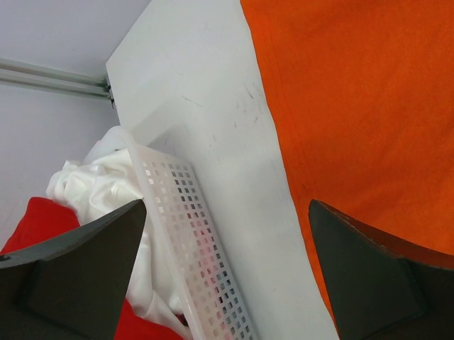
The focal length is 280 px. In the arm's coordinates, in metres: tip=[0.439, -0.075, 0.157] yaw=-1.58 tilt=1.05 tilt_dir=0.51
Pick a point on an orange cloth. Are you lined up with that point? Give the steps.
Orange cloth: at (357, 72)
Going straight down, the gripper lands at: (327, 189)
Error right in the picture ~ 0.025 m
Error up in the picture ~ 0.100 m
Picture right, in the arm's axes = (cos(yaw), sin(yaw)) = (cos(-1.58), sin(-1.58)) = (-0.009, -1.000)
Picture up, in the arm's axes = (-sin(yaw), cos(yaw)) = (1.000, -0.009)
Move = error right * picture right + error up * picture up = 0.025 * (-0.009, -1.000) + 0.100 * (1.000, -0.009) = (0.100, -0.026) m
Target = tip + move = (0.439, -0.075) + (0.100, -0.026) = (0.539, -0.101) m
Length of the move = sqrt(0.100**2 + (-0.026)**2) = 0.103 m
Lined up (within 0.02 m)? 0.103 >= 0.02, so no
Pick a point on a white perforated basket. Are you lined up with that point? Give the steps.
White perforated basket: at (215, 311)
Going straight down, the gripper lands at: (327, 189)
Error right in the picture ~ -0.086 m
Error up in the picture ~ -0.122 m
Picture right, in the arm's axes = (cos(yaw), sin(yaw)) = (cos(-1.58), sin(-1.58)) = (-0.009, -1.000)
Picture up, in the arm's axes = (-sin(yaw), cos(yaw)) = (1.000, -0.009)
Move = error right * picture right + error up * picture up = -0.086 * (-0.009, -1.000) + (-0.122) * (1.000, -0.009) = (-0.121, 0.087) m
Target = tip + move = (0.439, -0.075) + (-0.121, 0.087) = (0.318, 0.012) m
Length of the move = sqrt((-0.121)**2 + 0.087**2) = 0.149 m
Lined up (within 0.02 m)? 0.149 >= 0.02, so no
